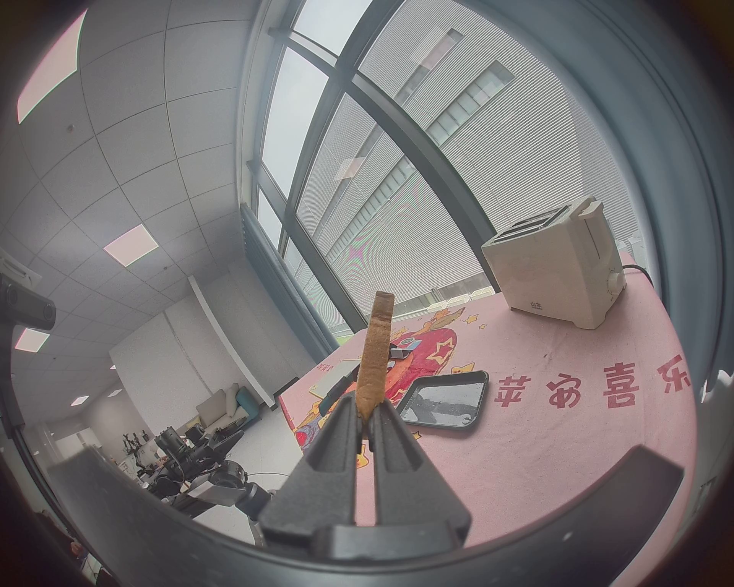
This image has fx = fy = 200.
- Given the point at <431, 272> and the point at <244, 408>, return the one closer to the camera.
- the point at <431, 272>
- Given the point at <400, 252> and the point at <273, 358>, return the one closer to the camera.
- the point at <400, 252>
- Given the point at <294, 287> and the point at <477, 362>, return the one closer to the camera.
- the point at <477, 362>
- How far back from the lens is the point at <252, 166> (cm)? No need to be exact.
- 184 cm
